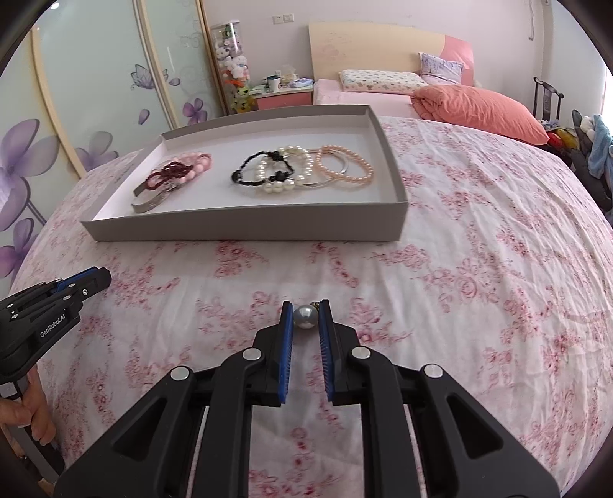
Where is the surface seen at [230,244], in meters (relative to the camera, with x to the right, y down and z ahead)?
(-0.056, -0.003, 0.171)

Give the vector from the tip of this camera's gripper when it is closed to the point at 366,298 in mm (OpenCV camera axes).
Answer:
(34, -7, 4)

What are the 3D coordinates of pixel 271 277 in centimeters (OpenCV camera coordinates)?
(-2.2, 1.8, 15.0)

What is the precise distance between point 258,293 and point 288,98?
1863 millimetres

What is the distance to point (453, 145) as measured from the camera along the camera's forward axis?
24.5cm

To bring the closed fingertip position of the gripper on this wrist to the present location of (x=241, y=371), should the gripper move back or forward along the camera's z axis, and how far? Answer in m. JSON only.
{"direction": "back", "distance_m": 0.062}

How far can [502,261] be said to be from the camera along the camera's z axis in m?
0.133

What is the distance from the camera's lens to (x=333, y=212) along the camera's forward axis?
13.8 centimetres

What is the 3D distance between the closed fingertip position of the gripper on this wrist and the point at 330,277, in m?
0.028

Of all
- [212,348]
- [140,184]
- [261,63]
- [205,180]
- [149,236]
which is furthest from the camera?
[261,63]

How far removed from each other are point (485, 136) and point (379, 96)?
1.295 m

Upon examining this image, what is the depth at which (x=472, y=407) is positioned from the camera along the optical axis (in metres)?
0.045

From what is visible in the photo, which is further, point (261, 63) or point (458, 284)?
point (261, 63)

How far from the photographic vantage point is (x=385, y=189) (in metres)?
0.184

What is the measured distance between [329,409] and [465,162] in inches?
10.91

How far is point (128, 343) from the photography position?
124mm

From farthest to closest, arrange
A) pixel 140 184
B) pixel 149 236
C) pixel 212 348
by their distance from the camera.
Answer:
pixel 140 184
pixel 149 236
pixel 212 348

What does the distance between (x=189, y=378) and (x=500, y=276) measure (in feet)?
0.623

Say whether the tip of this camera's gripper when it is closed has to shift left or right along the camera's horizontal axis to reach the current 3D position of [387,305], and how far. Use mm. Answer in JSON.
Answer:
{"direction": "right", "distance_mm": 46}

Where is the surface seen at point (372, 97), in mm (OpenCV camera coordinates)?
(426, -972, 1254)

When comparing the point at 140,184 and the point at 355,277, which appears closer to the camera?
the point at 355,277

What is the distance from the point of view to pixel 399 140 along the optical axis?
0.845ft

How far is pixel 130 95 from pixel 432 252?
1.502m

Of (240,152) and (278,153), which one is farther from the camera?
(240,152)

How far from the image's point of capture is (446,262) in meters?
0.140

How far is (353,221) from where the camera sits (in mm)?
143

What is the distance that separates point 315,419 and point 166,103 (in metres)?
1.692
